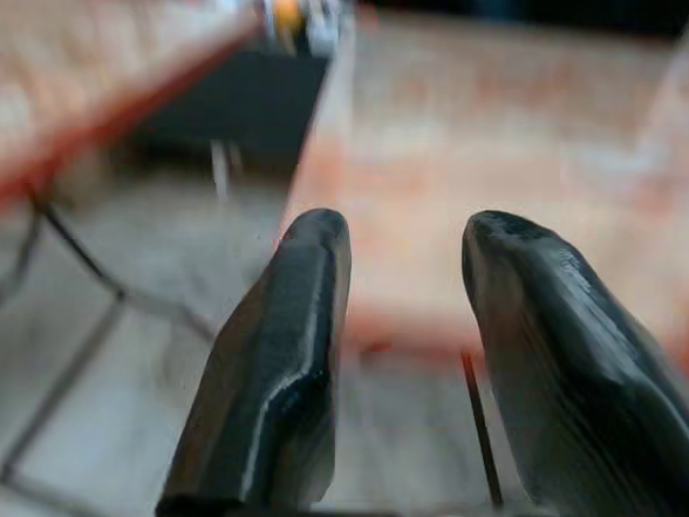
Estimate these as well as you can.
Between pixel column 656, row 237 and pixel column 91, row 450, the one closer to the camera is pixel column 656, row 237.
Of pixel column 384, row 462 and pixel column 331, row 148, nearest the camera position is pixel column 331, row 148.
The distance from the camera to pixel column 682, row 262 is 8 inches.
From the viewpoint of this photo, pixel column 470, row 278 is 4 inches away.
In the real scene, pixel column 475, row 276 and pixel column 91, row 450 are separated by 39 inches, point to point.
